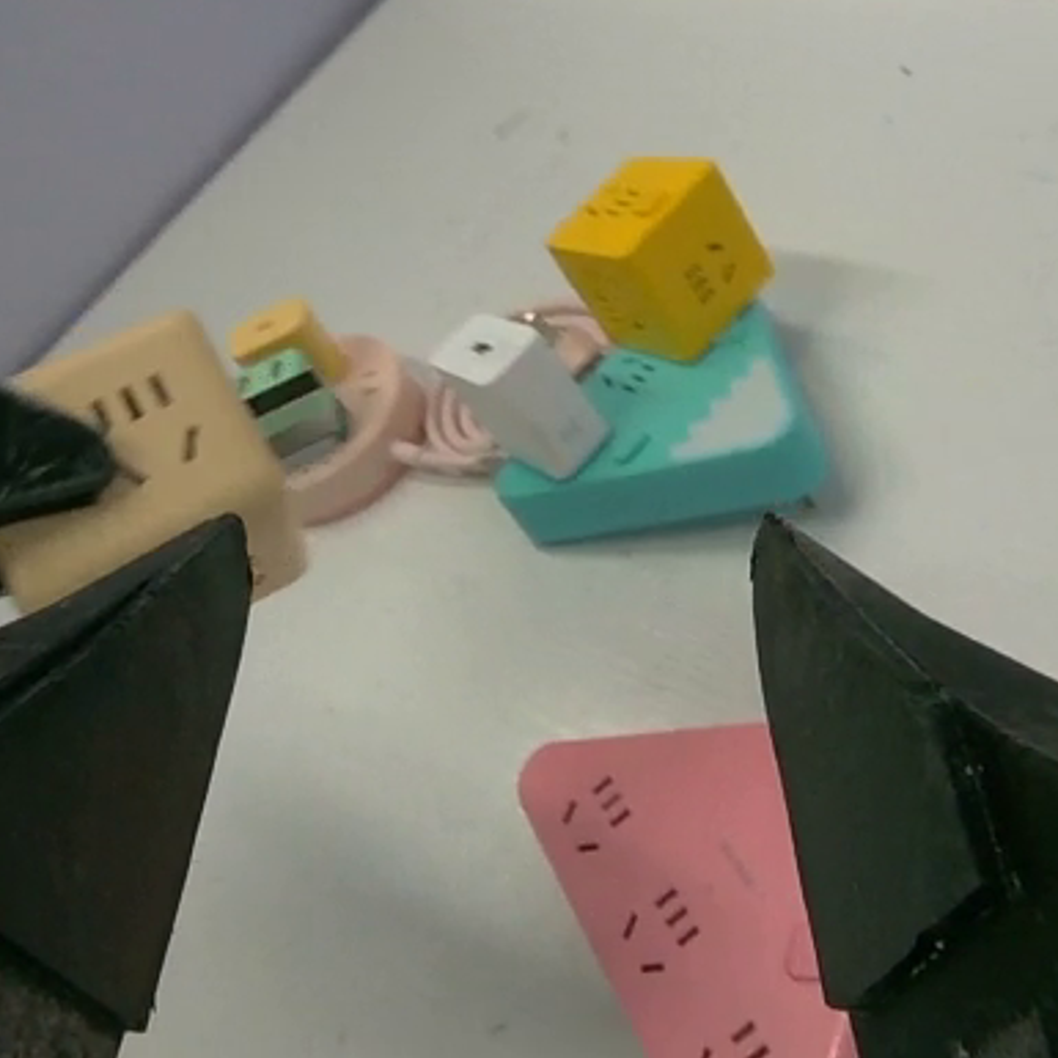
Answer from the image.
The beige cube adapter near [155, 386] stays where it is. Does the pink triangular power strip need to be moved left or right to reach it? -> left
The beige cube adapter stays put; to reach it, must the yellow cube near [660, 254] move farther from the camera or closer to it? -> closer
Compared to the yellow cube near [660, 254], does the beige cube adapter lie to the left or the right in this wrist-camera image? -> left
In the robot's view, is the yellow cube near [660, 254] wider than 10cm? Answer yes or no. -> no
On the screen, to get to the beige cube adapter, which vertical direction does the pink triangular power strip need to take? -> up
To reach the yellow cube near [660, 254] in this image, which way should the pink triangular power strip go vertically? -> up
